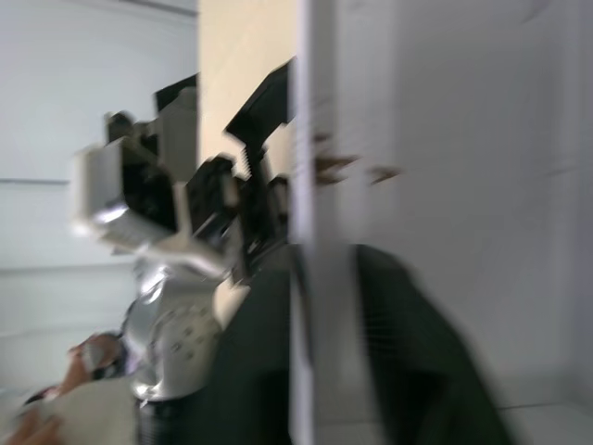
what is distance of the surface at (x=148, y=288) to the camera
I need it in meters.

Close to 0.257 meters.

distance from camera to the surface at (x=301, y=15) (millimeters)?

The camera is 109 millimeters from the surface at (x=301, y=15).

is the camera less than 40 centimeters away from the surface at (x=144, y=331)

Yes.

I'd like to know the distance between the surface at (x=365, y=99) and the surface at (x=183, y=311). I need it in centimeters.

Around 20.0 centimeters, point to point.

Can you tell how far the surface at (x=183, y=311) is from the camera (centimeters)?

The camera is 25.5 centimeters from the surface at (x=183, y=311).

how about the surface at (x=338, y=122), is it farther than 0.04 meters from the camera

Yes.

